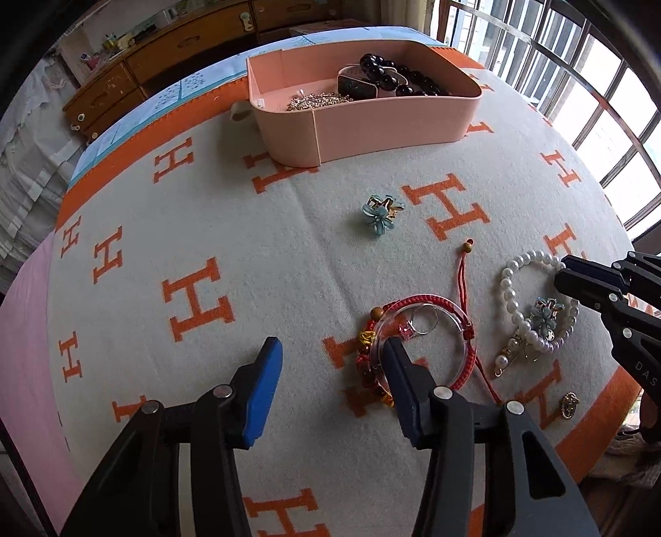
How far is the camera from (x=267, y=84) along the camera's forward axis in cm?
19.2

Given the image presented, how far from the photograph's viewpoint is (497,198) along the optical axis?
5.85 inches

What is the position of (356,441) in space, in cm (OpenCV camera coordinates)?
(1.4, 8.3, 11.2)

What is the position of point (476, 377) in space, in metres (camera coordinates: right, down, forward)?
(0.081, 0.054, 0.116)

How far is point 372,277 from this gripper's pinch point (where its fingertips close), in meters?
0.044

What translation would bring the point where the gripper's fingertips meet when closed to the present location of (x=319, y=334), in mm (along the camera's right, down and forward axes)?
(-5, -7, 0)

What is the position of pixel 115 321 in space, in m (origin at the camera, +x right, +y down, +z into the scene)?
(-0.164, 0.032, 0.142)

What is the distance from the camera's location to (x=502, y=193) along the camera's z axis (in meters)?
0.150

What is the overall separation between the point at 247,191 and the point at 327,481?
189 mm

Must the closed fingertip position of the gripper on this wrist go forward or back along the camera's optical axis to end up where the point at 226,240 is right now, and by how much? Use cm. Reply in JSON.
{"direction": "forward", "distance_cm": 2.2}

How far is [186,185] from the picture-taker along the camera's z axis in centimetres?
17.3

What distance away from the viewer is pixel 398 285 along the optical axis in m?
0.135

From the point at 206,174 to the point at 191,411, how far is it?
174mm

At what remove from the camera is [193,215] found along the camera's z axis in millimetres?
162

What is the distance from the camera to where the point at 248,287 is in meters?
0.142

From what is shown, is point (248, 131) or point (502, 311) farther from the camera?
point (248, 131)

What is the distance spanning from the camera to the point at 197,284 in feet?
0.476

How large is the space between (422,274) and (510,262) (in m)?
0.063

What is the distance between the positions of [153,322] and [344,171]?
16.6cm

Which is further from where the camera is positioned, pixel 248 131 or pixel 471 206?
pixel 248 131

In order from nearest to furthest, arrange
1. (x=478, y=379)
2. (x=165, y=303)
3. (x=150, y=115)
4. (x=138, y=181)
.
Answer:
(x=478, y=379)
(x=165, y=303)
(x=138, y=181)
(x=150, y=115)

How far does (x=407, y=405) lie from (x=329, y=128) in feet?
0.496

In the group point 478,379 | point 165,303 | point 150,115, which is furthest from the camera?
point 150,115

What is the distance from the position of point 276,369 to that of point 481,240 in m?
0.141

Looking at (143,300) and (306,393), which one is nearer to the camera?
(306,393)

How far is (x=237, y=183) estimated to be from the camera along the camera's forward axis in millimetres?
167

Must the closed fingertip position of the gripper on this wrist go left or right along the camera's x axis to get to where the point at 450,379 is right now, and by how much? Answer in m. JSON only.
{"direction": "right", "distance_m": 0.065}
